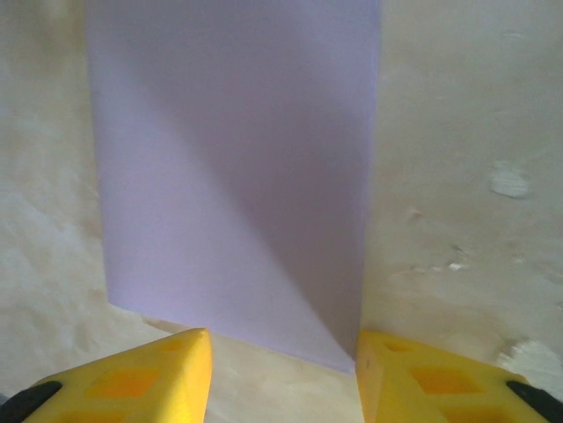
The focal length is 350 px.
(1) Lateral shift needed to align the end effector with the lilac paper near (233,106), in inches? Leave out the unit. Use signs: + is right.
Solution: -0.5
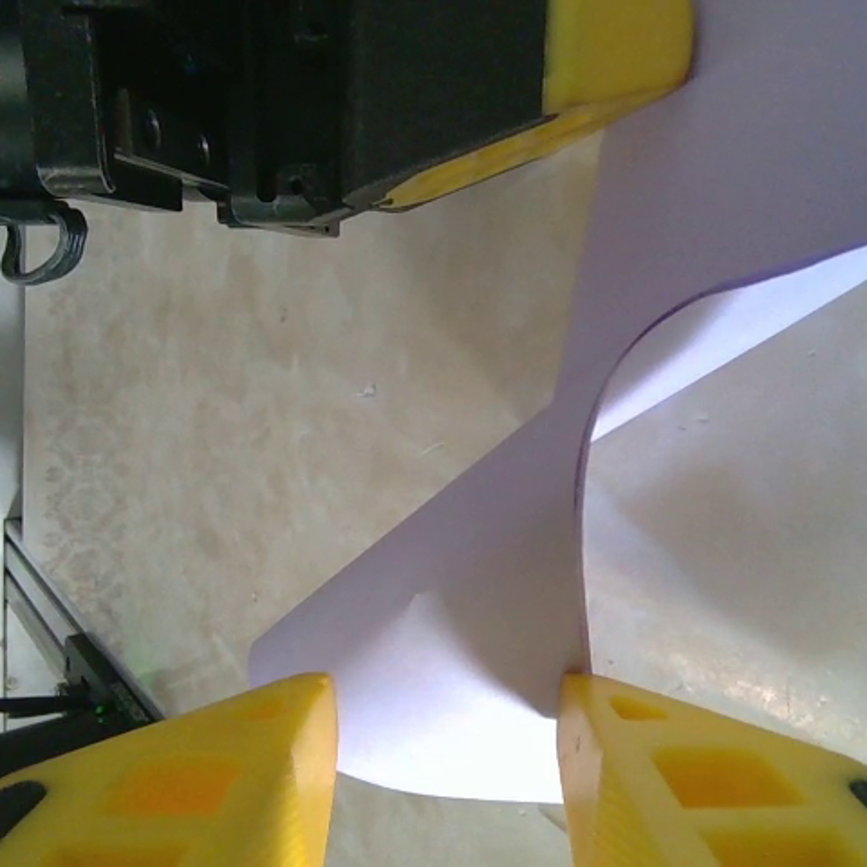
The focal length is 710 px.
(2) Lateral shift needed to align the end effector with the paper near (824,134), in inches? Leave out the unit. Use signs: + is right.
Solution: +2.5
